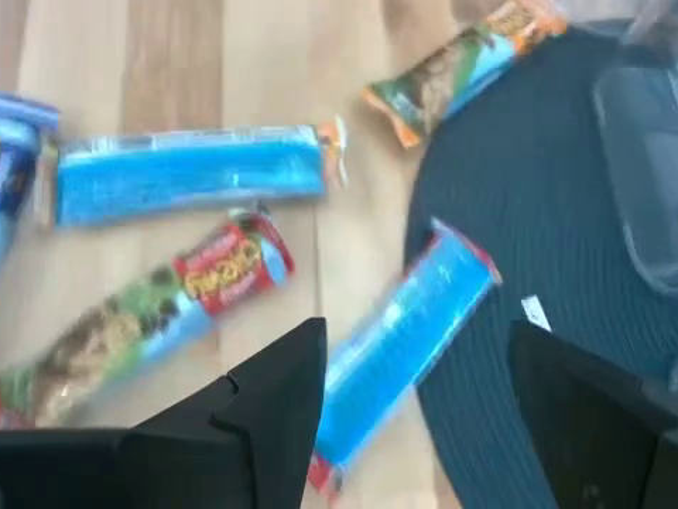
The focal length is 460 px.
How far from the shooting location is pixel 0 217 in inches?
7.49

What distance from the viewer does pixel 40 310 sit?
0.192m

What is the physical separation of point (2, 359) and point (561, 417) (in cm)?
20.0

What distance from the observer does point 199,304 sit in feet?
0.606

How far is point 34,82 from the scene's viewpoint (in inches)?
8.81

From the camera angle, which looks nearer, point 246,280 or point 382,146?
point 246,280

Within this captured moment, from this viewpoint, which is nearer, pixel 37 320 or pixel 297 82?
pixel 37 320

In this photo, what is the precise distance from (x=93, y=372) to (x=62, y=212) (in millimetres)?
69

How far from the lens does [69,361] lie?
172 mm

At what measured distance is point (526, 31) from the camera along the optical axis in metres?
0.251

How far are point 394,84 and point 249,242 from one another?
4.45 inches

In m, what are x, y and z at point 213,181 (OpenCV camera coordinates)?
(-0.053, -0.031, 0.203)

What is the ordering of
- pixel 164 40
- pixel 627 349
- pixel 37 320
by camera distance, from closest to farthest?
pixel 37 320 → pixel 627 349 → pixel 164 40

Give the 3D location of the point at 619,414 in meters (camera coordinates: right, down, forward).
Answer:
(0.041, 0.023, 0.063)

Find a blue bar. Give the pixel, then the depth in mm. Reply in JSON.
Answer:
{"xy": [400, 332], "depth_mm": 185}

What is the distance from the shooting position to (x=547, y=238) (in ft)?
0.752

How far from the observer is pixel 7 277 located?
19.5 centimetres

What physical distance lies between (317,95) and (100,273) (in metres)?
0.133
